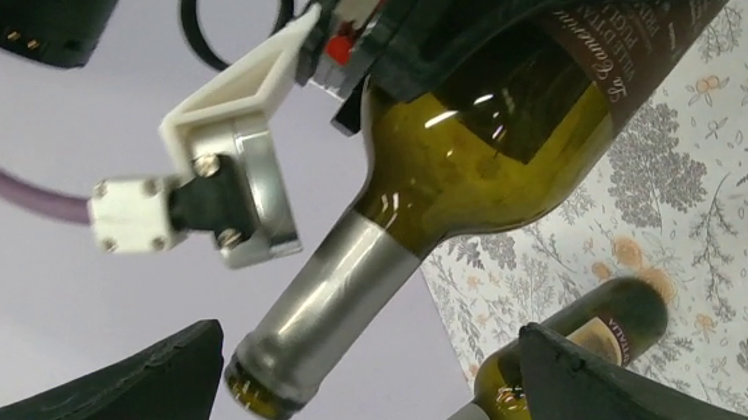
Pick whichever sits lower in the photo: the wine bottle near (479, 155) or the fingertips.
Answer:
the fingertips
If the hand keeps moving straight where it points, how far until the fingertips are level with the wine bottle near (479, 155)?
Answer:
3.0 centimetres
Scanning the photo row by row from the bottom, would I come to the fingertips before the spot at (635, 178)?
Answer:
yes
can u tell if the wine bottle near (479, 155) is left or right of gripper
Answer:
right
